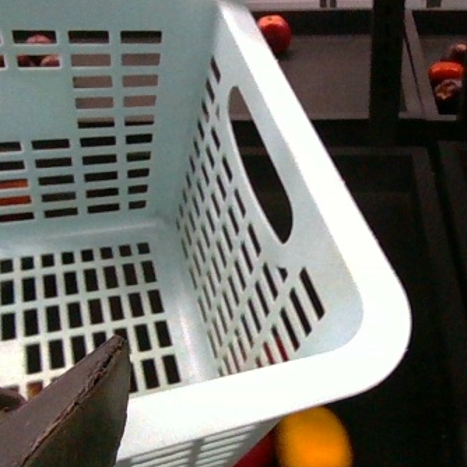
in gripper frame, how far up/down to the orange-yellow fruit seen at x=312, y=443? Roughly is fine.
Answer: Down: 10 in.
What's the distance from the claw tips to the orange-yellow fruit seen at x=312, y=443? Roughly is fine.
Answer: Approximately 12 in.
